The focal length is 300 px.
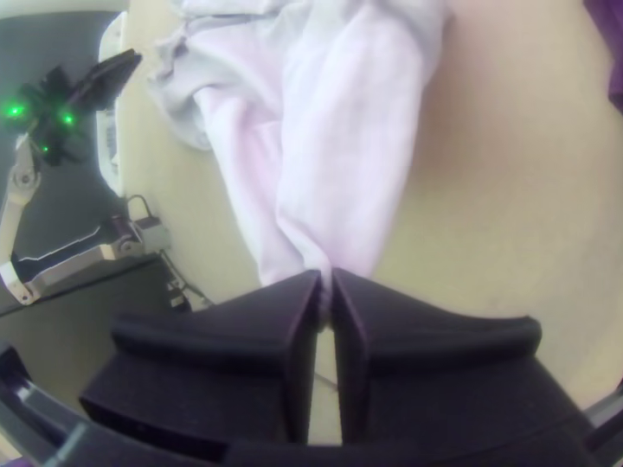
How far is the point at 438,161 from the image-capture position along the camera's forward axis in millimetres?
217

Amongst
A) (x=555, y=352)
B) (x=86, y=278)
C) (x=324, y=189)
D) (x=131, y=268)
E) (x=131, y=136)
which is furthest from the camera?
(x=131, y=268)

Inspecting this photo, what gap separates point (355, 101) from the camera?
14.6 cm

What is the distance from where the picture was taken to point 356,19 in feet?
0.489

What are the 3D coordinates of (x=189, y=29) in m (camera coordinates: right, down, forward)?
(-0.160, -0.251, 0.288)

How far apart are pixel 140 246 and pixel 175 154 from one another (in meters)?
0.223

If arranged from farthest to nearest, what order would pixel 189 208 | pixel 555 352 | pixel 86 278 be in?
pixel 86 278 > pixel 189 208 > pixel 555 352

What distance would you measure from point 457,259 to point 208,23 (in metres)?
0.366

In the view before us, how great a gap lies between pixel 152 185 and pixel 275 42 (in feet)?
1.560

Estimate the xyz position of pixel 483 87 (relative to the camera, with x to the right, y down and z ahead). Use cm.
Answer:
(12.7, -10.5, 17.4)

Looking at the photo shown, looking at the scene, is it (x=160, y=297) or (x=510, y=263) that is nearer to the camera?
(x=510, y=263)

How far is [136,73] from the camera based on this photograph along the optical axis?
0.531m

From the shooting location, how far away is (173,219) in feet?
1.815

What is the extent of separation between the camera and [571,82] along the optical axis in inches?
5.02

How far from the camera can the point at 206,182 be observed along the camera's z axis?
1.416 feet

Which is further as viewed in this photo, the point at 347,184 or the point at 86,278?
the point at 86,278

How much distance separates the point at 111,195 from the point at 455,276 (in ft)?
3.537

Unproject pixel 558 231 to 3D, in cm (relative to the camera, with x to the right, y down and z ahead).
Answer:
(18.7, 0.5, 16.9)

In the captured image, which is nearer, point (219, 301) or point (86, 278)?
point (219, 301)

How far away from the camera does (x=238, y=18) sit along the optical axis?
250 mm

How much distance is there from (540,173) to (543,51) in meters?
0.093

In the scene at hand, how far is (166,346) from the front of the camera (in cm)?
4.0

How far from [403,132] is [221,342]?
0.460ft
